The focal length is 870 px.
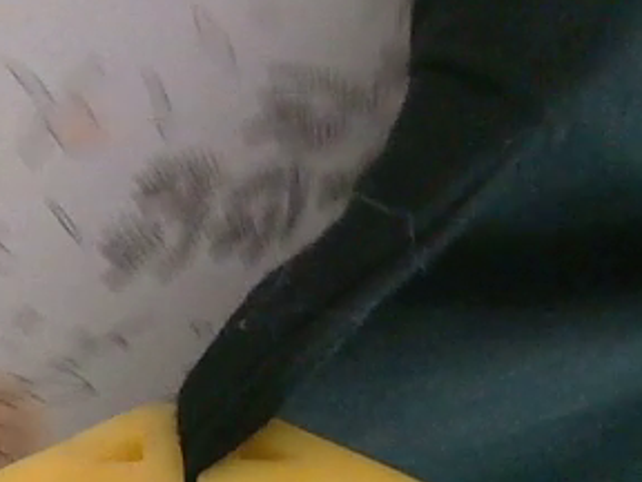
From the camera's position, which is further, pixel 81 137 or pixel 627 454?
pixel 627 454

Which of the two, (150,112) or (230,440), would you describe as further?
(150,112)

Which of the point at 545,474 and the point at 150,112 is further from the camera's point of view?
the point at 545,474

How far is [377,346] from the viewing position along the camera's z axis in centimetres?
17.5

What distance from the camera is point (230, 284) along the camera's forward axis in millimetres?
180

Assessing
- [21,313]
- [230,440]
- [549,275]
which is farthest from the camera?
[549,275]

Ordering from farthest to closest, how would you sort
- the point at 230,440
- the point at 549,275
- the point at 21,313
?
the point at 549,275 > the point at 21,313 > the point at 230,440

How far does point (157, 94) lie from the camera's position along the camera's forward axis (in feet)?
0.558

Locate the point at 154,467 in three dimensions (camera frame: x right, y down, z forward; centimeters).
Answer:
(-1.5, 2.0, 7.8)

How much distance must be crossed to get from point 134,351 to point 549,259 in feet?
0.289

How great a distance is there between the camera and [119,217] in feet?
0.549

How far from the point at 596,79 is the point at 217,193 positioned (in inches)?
2.91

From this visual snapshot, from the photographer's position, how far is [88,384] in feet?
0.545

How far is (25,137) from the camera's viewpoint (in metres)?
0.157

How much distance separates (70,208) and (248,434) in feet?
0.299

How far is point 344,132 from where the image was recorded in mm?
192

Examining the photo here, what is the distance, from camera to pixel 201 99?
17.5cm

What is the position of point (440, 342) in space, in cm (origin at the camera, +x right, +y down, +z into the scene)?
(2.3, 1.9, 18.1)

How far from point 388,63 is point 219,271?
6.1cm

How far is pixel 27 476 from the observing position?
7.4 centimetres

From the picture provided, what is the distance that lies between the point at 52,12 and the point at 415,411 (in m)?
0.105

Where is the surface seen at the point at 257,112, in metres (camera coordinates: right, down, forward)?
(-0.013, -0.027, 0.181)

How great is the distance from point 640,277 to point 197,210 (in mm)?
99
